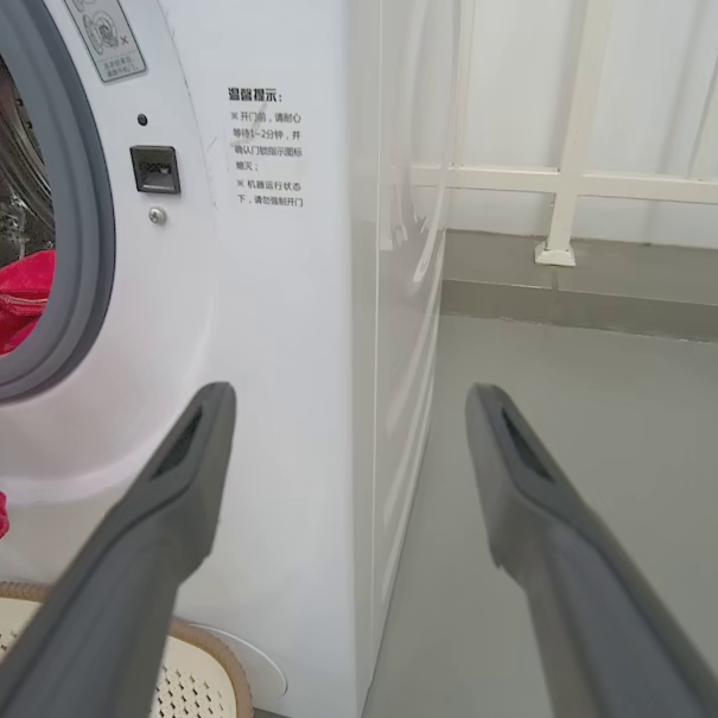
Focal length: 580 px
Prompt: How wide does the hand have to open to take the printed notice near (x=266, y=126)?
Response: approximately 3.1 cm

